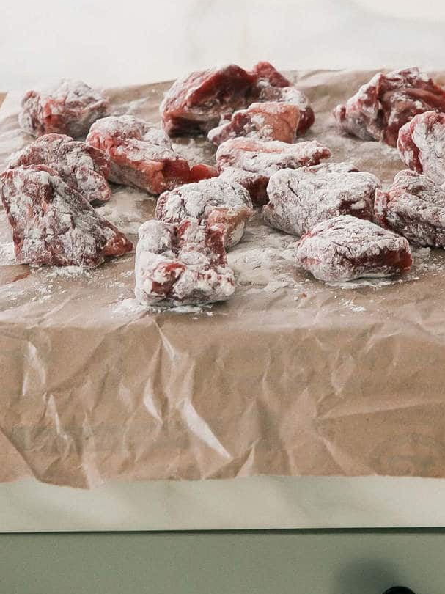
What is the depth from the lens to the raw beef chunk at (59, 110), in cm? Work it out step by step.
Edge pixels: (20, 108), (109, 111)
Physical span across the line of sight ≈ 6.6 cm
Span in the image = √((109 − 20)² + (111 − 108)²) = 89 px
Focal length ≈ 1320 px
Depth = focal length × physical span / span in the image = 1320 × 6.6 / 89 = 97.9 cm
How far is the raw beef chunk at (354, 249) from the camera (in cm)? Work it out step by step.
Edge pixels: (296, 257), (408, 243)
Physical span across the line of sight ≈ 6.6 cm
Span in the image = √((408 − 296)² + (257 − 243)²) = 113 px
Depth = focal length × physical span / span in the image = 1320 × 6.6 / 113 = 77.1 cm
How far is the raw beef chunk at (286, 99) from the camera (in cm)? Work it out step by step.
Edge pixels: (264, 89), (313, 123)
Physical span across the line of sight ≈ 4.6 cm
Span in the image = √((313 − 264)² + (123 − 89)²) = 60 px
Depth = focal length × physical span / span in the image = 1320 × 4.6 / 60 = 101.2 cm
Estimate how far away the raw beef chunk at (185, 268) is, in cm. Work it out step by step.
Edge pixels: (134, 271), (233, 272)
Physical span across the line of sight ≈ 5.6 cm
Span in the image = √((233 − 134)² + (272 − 271)²) = 99 px
Depth = focal length × physical span / span in the image = 1320 × 5.6 / 99 = 74.7 cm
